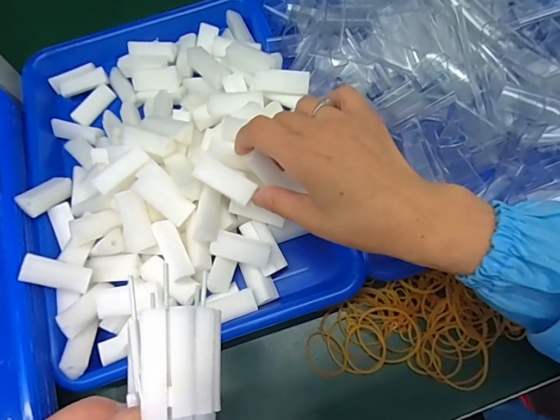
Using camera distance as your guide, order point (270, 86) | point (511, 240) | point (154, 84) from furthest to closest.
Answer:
1. point (154, 84)
2. point (270, 86)
3. point (511, 240)

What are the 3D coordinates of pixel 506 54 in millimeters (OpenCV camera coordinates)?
(178, -122, 298)

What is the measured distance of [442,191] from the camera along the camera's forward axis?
22.6 cm

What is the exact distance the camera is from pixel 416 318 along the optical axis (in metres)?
0.295

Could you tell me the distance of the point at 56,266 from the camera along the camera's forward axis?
28.2 centimetres

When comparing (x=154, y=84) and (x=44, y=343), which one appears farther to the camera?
(x=154, y=84)

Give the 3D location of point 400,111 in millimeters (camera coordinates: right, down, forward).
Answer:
(104, -85, 330)

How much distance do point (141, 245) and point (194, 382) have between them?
15.6 centimetres

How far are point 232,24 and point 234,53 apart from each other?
0.255 ft

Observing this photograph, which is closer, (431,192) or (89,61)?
(431,192)

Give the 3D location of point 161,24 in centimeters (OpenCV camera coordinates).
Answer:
(-12.3, -19.3, 39.6)

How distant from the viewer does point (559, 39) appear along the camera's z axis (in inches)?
11.73

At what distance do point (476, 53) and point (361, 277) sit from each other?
197 mm

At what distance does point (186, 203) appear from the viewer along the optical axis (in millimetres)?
292

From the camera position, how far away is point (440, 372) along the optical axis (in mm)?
283

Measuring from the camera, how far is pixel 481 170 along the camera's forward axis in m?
0.324

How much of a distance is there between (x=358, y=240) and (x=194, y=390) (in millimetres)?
119

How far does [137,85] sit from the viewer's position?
14.38 inches

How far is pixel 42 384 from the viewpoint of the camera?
10.22 inches

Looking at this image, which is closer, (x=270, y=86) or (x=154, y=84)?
(x=270, y=86)

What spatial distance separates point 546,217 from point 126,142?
29.7cm

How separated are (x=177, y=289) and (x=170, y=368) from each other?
0.438 feet

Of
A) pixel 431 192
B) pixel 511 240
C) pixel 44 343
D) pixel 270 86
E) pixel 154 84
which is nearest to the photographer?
pixel 511 240
